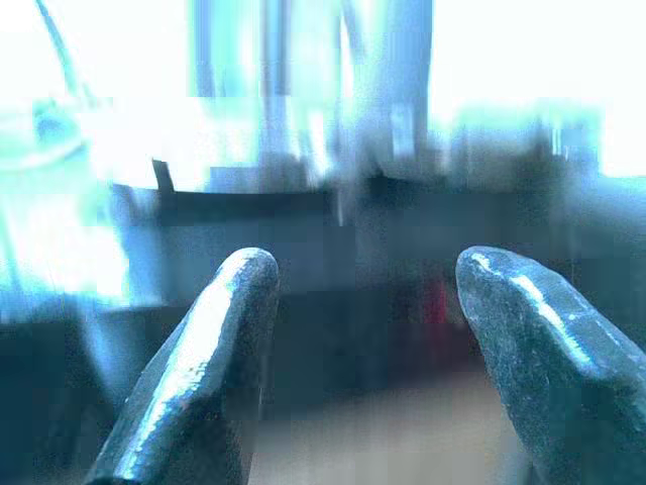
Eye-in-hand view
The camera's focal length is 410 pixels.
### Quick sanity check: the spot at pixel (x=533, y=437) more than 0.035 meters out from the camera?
yes

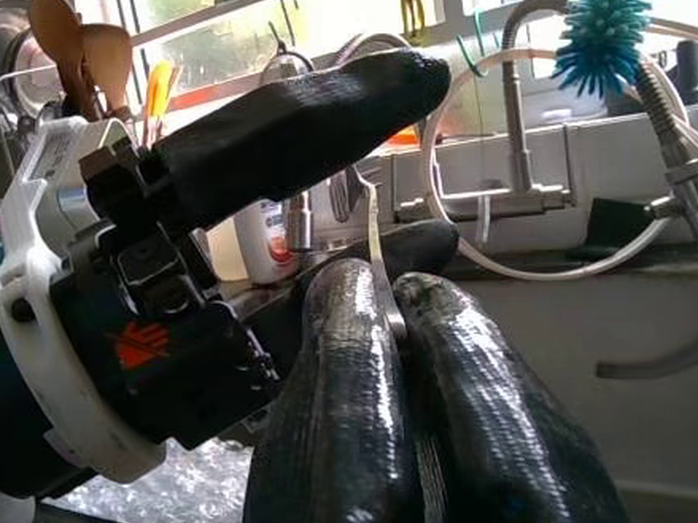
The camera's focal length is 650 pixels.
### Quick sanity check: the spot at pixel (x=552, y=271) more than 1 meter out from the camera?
no

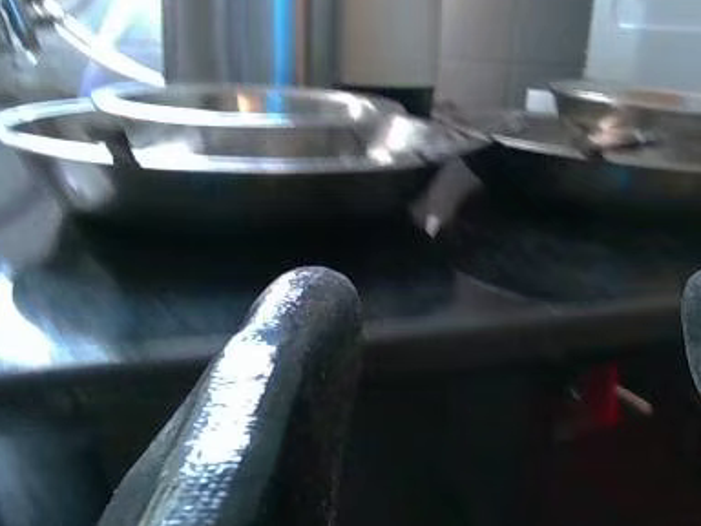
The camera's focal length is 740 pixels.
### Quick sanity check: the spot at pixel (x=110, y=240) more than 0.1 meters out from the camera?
yes

